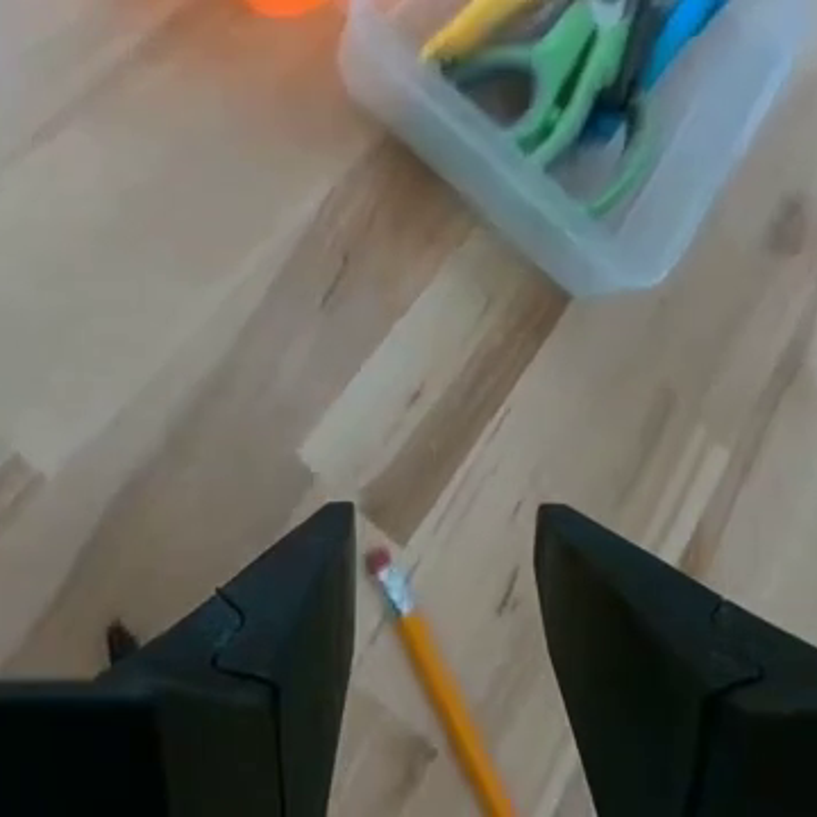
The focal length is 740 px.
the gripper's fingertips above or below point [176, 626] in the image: Above.
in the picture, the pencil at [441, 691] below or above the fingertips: Below.
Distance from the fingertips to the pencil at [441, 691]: 5 inches.
